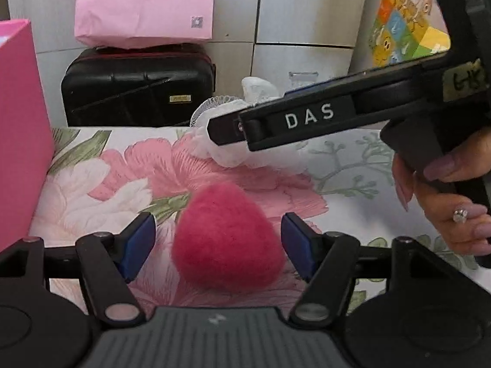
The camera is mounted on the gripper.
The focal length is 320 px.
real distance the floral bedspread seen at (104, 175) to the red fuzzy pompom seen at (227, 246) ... 11.8 centimeters
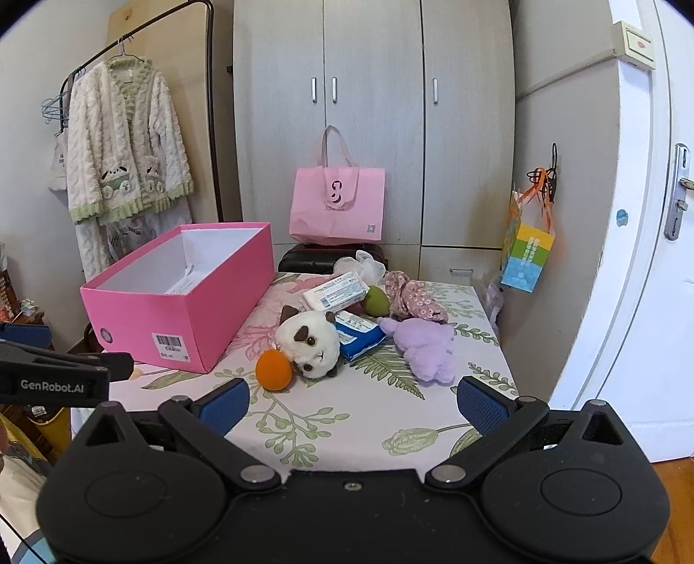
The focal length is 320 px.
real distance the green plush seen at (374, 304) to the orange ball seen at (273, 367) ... 18.9 centimeters
